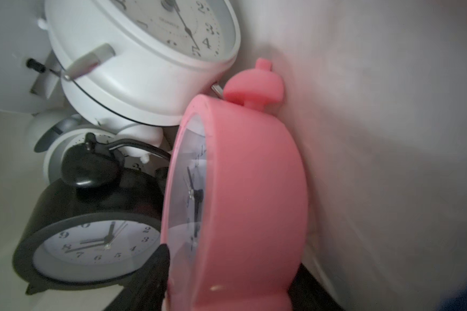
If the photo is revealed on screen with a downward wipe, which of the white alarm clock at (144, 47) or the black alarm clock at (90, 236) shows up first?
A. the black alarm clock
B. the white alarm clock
B. the white alarm clock
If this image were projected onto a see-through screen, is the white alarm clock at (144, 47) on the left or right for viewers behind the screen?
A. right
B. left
A. right
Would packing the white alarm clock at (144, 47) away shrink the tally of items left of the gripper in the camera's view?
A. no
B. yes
B. yes
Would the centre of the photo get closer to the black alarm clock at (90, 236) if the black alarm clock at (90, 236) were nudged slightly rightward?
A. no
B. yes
B. yes
